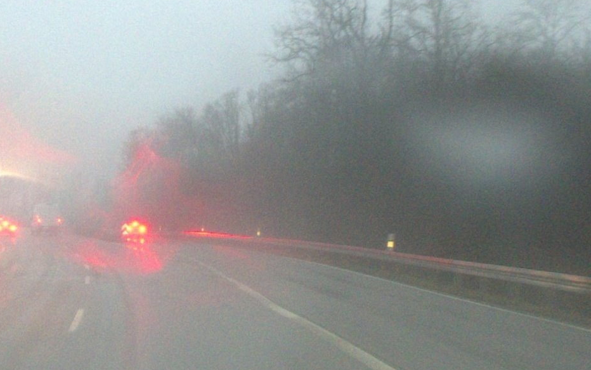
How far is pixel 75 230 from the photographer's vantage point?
72.3m

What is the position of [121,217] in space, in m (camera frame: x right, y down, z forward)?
(-12.55, 2.23, 73.04)

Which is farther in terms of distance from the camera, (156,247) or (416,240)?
(156,247)

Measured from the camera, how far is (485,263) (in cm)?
3527

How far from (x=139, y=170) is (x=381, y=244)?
136 ft

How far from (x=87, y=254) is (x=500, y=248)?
142ft

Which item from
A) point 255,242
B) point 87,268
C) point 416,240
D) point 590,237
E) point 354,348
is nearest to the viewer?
point 354,348

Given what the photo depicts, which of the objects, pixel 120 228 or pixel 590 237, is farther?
pixel 120 228

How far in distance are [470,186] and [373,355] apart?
23.5m

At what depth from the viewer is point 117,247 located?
72947mm

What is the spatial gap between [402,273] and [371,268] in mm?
1052

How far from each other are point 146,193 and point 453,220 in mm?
38496

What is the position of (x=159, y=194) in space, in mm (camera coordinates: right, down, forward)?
(-9843, 627, 73514)

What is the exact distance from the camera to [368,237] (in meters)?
34.2

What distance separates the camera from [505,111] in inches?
1399

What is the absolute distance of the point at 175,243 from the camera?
73622 mm

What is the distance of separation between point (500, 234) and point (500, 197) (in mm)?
1182

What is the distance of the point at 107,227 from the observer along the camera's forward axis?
239 ft

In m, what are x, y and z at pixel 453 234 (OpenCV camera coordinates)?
(5.78, 1.76, 38.38)

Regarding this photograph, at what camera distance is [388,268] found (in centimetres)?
3406

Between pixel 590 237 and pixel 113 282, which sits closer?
pixel 590 237

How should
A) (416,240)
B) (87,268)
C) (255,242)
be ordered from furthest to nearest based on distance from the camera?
(87,268), (255,242), (416,240)

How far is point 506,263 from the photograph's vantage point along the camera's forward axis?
114 ft
